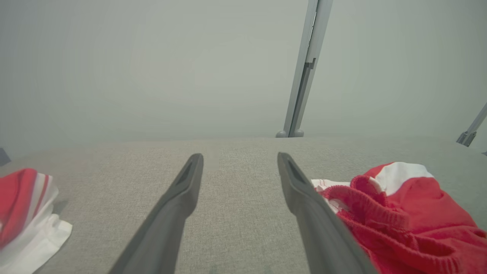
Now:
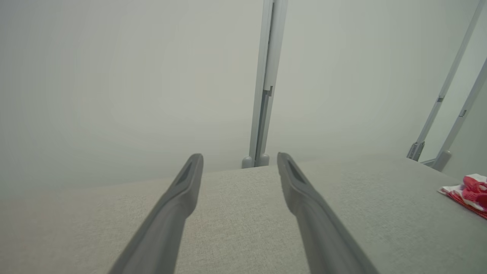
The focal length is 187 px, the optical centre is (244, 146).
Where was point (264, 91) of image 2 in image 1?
[306, 64]
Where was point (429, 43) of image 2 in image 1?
out of view
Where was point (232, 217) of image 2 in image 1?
[277, 172]
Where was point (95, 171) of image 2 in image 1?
[144, 133]
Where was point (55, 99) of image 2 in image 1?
[113, 63]
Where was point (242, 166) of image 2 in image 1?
[276, 139]
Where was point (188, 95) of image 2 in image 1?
[230, 64]
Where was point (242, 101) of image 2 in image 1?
[283, 72]
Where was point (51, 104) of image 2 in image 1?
[110, 67]
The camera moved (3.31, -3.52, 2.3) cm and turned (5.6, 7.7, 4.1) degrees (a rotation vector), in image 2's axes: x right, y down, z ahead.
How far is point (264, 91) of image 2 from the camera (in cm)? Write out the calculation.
Match in image 1: (306, 64)
Lens distortion: small
With the camera's turn undone = (306, 64) rotated by (-5.6, -7.7, -4.1) degrees = (273, 84)
Parallax in x = 273 - 264 = 9 px, too small to triangulate
Estimated depth ≈ 64.7 cm
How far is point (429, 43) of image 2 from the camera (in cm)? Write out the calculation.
Match in image 1: out of view, so can't triangulate
Estimated depth ≈ 76.7 cm
